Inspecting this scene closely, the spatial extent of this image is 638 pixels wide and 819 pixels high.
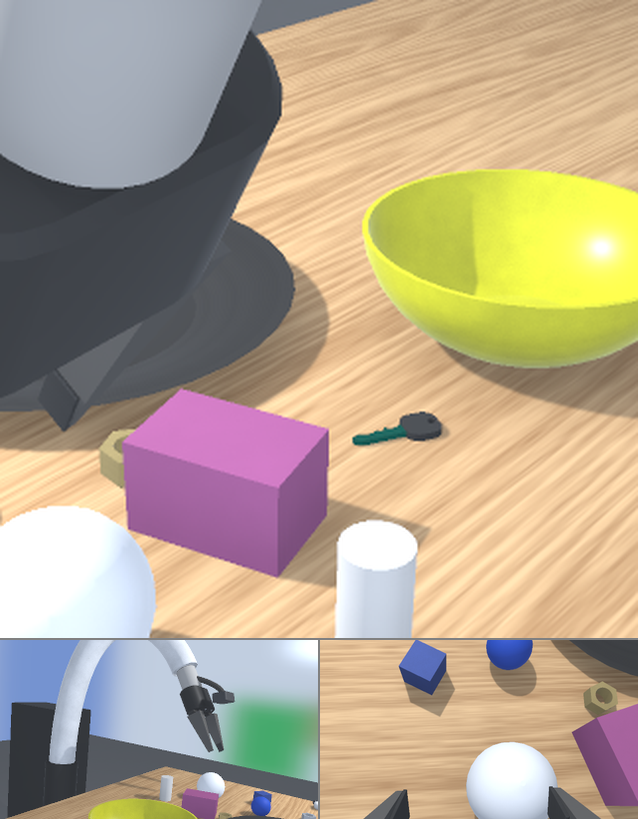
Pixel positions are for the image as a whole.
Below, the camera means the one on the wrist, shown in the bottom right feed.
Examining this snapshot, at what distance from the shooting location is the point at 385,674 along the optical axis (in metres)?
0.246

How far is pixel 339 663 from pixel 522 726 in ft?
0.603

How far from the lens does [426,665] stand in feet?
0.725

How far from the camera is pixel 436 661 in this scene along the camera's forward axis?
223mm

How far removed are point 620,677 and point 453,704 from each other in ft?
0.570

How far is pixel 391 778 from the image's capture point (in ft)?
0.726

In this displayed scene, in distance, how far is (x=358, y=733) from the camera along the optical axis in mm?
228

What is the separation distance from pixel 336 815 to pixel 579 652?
0.901 ft

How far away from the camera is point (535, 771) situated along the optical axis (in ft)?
0.562

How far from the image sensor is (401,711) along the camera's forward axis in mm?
238

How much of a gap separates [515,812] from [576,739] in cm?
11.5

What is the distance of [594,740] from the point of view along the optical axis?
22.2 cm

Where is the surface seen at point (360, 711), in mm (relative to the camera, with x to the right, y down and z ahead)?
(-108, -16, 234)

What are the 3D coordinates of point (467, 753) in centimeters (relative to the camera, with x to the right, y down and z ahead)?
(-1.1, 2.2, 23.5)

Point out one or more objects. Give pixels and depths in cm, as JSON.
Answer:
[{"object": "block", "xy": [627, 756], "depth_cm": 20.4}, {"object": "ball", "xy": [511, 787], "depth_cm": 16.5}, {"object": "nut", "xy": [606, 694], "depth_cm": 26.0}]
